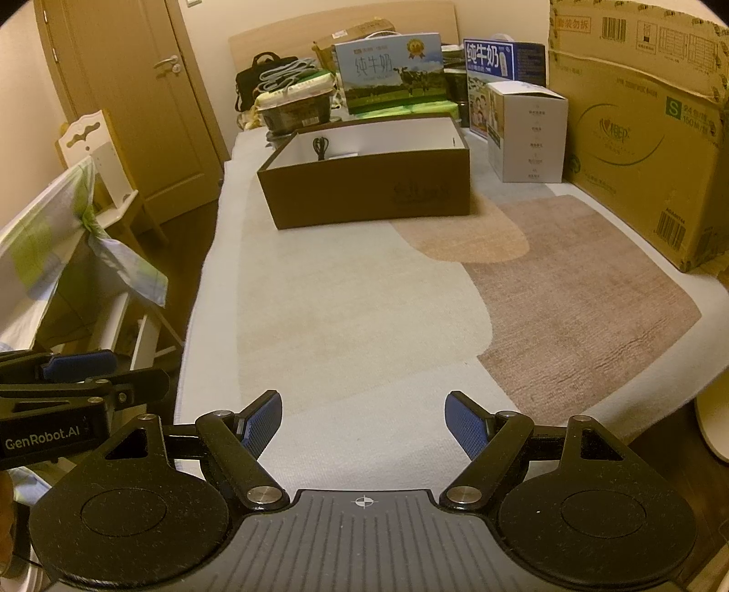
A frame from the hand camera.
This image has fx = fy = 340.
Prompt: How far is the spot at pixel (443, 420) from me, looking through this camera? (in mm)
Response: Around 305 mm.

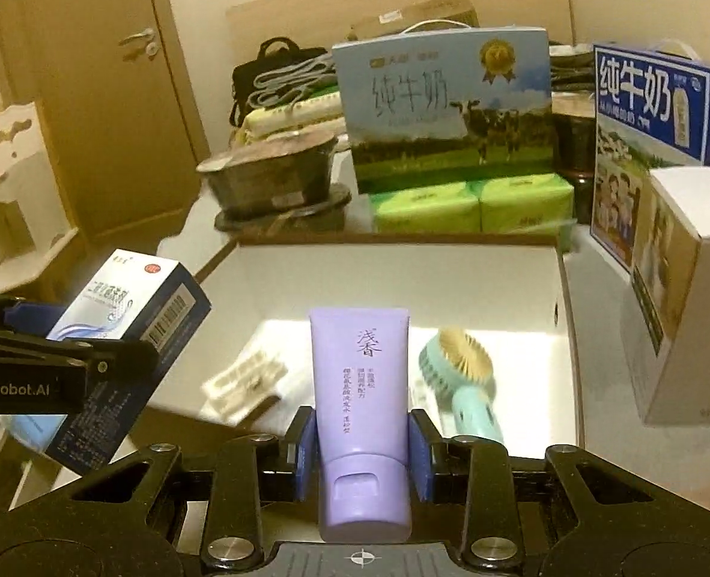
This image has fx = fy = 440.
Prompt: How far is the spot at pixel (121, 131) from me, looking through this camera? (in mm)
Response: Around 1647 mm.

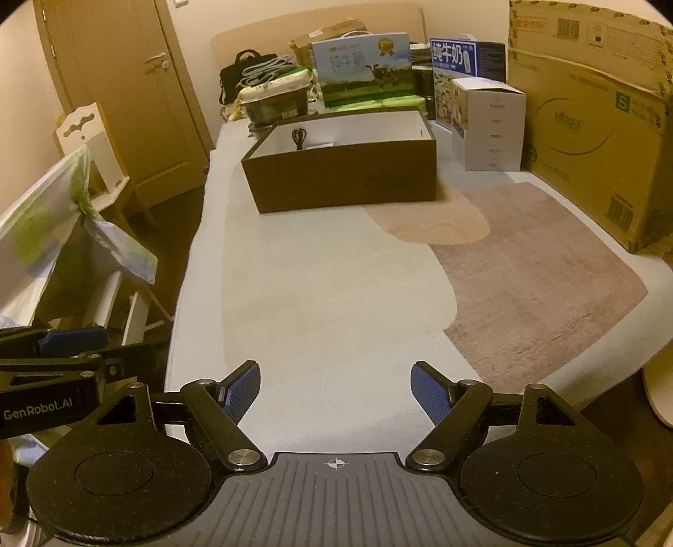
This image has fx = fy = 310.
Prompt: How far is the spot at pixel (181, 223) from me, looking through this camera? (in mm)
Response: Around 1684 mm.

